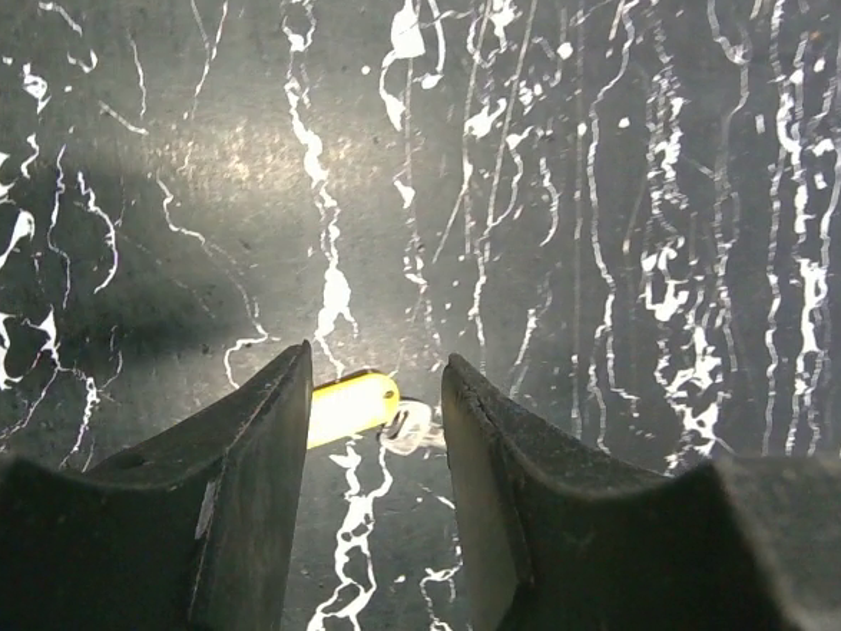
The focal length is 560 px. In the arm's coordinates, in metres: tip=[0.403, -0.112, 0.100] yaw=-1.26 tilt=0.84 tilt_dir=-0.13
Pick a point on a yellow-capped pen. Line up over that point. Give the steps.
Yellow-capped pen: at (354, 405)
Spot straight below the gripper: (287, 314)
Gap right in the image ≈ 0.026 m
Gap up in the image ≈ -0.039 m
Image right, in the arm's axes = (cos(yaw), sin(yaw)) = (cos(-1.26), sin(-1.26)) = (0.306, -0.952)
Image up, in the arm's axes = (-sin(yaw), cos(yaw)) = (0.952, 0.306)
Move = gap right · image right + gap up · image up = 0.026 · (0.306, -0.952) + (-0.039) · (0.952, 0.306) = (-0.029, -0.037) m
New position = tip + move = (0.403, -0.112) + (-0.029, -0.037) = (0.374, -0.149) m
Length of the move = √((-0.029)² + (-0.037)²) = 0.047 m
Lined up to begin with (within 0.02 m)? 0.047 ≥ 0.02, so no
